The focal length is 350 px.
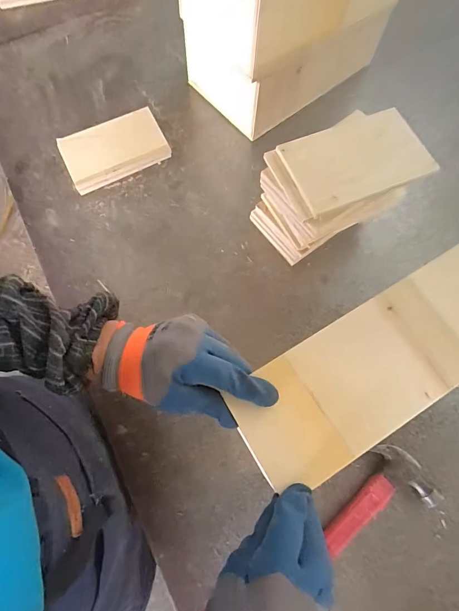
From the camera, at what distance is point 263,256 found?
603 mm

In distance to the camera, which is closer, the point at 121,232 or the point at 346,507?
the point at 346,507

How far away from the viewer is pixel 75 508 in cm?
34.7

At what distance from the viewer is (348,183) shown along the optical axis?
0.451 meters

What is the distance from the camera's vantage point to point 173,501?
491 mm

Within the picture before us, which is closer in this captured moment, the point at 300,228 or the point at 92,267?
the point at 300,228

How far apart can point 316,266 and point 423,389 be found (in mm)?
308

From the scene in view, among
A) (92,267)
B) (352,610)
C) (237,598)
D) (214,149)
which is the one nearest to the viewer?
(237,598)

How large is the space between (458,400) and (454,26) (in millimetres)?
1039

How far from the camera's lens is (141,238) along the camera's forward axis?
0.614 metres

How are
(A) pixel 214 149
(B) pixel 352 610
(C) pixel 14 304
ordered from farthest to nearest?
(A) pixel 214 149 → (B) pixel 352 610 → (C) pixel 14 304

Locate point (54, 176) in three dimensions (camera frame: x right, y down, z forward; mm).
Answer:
(-340, -251, 671)

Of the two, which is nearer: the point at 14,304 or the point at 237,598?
the point at 237,598

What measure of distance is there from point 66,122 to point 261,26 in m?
0.412

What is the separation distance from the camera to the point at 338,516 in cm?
47.0

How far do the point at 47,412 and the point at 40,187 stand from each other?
0.435 m

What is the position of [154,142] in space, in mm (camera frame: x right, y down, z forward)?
(-143, -311, 660)

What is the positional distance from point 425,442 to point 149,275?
509mm

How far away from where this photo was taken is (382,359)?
0.349m

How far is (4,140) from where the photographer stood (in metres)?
0.703

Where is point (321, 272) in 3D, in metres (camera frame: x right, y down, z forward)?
(0.160, -0.057, 0.600)

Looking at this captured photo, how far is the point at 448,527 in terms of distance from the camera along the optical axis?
1.561ft

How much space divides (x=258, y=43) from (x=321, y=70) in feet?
0.618
